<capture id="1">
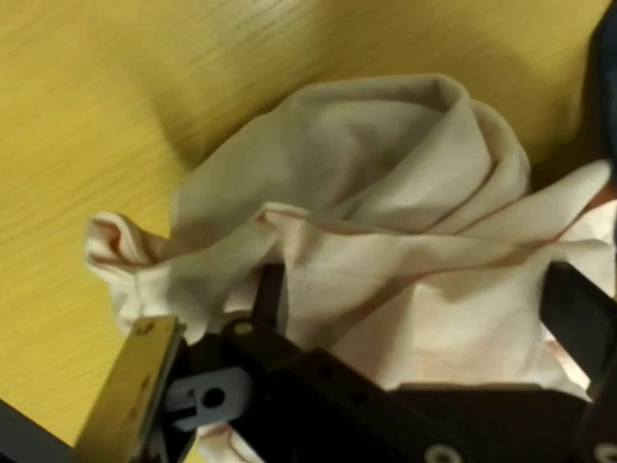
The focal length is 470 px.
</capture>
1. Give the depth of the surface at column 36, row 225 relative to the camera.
approximately 26.8 cm
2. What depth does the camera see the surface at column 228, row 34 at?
approximately 21.3 cm
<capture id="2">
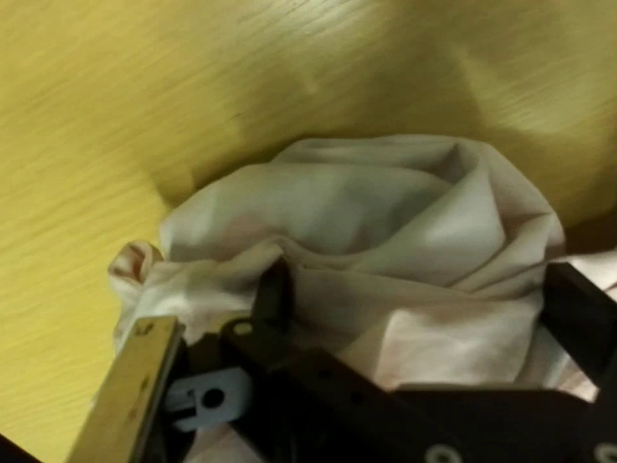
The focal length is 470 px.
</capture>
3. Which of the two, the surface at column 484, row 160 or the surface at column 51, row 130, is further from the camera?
the surface at column 51, row 130
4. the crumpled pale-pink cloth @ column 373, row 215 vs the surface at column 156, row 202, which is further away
the surface at column 156, row 202
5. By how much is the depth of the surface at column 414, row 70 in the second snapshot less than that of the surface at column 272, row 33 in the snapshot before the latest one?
3.8 cm
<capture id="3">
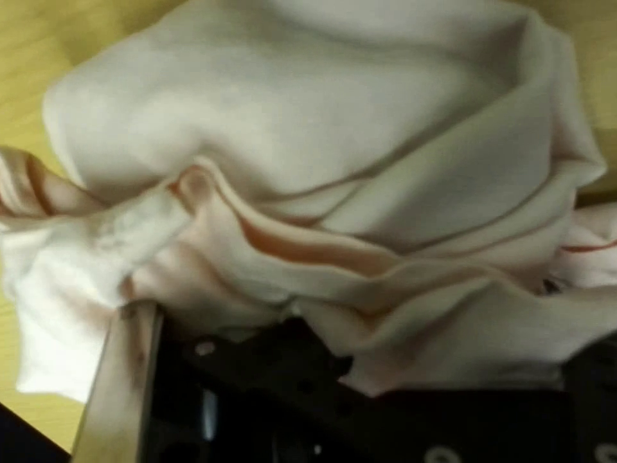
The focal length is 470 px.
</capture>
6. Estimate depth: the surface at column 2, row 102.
approximately 17.6 cm
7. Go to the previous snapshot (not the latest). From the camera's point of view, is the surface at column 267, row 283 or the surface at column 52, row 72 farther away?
the surface at column 52, row 72
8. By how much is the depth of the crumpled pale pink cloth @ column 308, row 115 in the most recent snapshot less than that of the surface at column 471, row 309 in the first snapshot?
3.3 cm
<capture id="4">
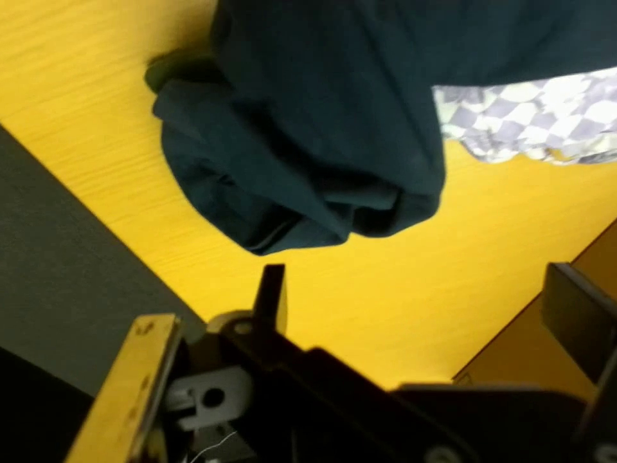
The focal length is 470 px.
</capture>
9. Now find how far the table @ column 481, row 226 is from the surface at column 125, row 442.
approximately 40.9 cm
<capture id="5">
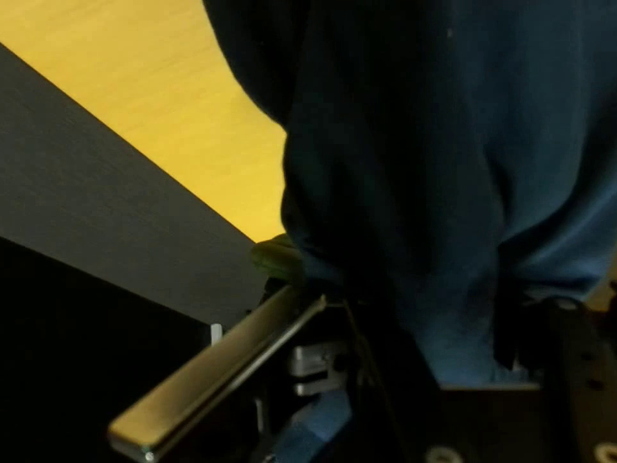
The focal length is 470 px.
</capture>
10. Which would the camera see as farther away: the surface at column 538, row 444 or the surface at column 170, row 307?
the surface at column 170, row 307
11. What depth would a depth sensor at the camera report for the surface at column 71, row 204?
approximately 181.9 cm
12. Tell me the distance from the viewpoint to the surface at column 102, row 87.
approximately 41.6 cm
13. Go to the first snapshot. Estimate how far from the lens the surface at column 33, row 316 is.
approximately 30.5 cm
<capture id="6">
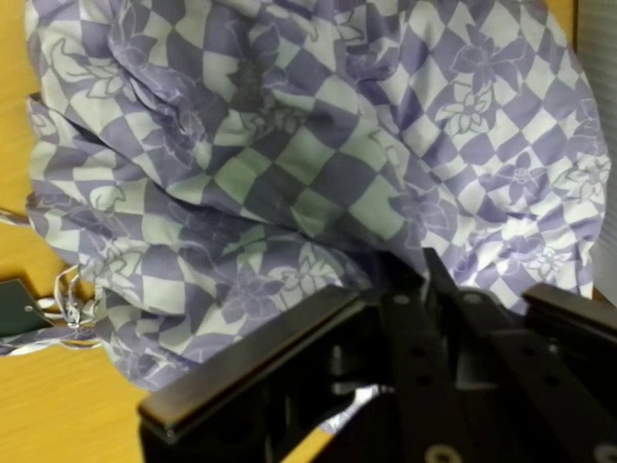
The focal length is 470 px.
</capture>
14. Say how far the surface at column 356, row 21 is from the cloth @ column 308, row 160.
approximately 6.4 cm
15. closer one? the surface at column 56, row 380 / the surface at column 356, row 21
the surface at column 356, row 21
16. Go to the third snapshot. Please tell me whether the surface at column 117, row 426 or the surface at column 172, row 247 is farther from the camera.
the surface at column 172, row 247
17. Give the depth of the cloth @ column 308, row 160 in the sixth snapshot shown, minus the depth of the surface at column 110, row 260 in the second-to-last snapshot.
-204.2 cm
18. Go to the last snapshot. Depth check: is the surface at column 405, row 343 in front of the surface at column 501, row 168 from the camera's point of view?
yes
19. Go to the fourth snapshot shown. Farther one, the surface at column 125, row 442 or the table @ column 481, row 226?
the table @ column 481, row 226
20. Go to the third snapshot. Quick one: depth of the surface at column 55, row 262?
approximately 11.8 cm
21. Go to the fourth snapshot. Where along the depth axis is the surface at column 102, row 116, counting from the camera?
approximately 32.8 cm
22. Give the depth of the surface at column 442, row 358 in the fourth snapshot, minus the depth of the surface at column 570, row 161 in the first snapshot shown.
38.4 cm
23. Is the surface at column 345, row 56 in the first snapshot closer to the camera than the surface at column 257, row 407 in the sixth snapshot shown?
no
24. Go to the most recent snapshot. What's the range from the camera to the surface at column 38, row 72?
approximately 19.8 cm
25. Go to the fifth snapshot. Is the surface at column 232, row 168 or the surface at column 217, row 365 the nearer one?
the surface at column 217, row 365
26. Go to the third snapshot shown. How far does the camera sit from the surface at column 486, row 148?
approximately 11.1 cm
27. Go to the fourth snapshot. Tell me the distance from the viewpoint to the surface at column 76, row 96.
approximately 31.6 cm
